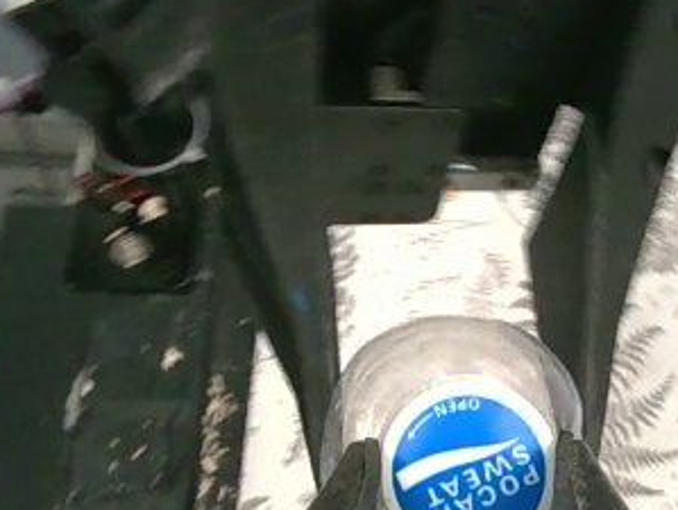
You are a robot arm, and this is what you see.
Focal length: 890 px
distance from camera to the point at (647, 429) = 453 mm
the point at (602, 289) depth from viewpoint = 203 mm
farther one between the point at (461, 298) and the point at (617, 304) = the point at (461, 298)
farther of the point at (640, 193) and the point at (370, 200) = the point at (370, 200)
viewer distance to the point at (37, 21) = 438 mm
Euclidean distance the point at (370, 200) to the point at (640, 193) = 75 mm
